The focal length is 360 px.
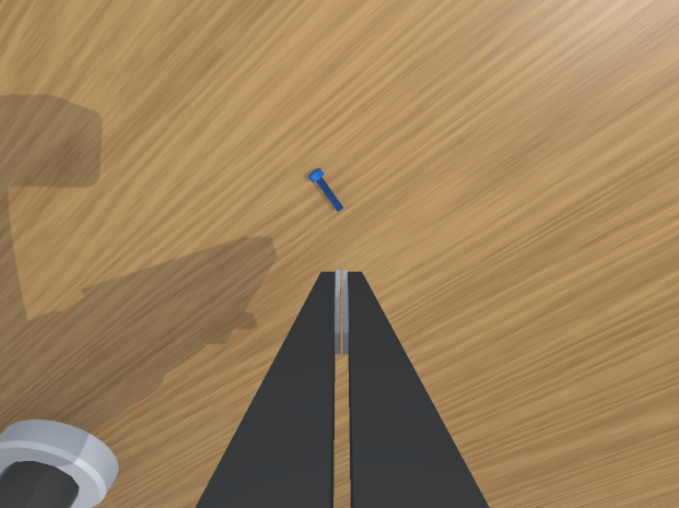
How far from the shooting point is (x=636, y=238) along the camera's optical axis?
0.186 m

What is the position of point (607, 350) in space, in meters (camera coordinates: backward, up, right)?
(-0.222, -0.059, 0.163)

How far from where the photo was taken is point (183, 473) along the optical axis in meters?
0.299

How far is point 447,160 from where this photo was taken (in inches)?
6.72

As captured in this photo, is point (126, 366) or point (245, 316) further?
point (126, 366)

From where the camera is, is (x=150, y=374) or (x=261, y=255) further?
(x=150, y=374)

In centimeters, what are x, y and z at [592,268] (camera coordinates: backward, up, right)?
(-19.5, -0.8, 13.6)

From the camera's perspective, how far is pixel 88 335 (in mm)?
231

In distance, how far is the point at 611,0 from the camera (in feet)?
0.457

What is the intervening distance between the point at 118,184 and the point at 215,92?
2.75 inches

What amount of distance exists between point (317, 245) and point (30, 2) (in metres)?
0.156

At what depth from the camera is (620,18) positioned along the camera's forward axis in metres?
0.142

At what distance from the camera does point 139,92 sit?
6.34 inches

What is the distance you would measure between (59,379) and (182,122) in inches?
8.12

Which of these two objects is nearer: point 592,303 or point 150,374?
point 592,303

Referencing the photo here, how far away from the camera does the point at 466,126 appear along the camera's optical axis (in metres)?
0.163

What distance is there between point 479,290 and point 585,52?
11.9cm

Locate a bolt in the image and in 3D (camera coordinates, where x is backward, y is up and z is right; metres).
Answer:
[325,188], at (-0.174, 0.031, -0.007)
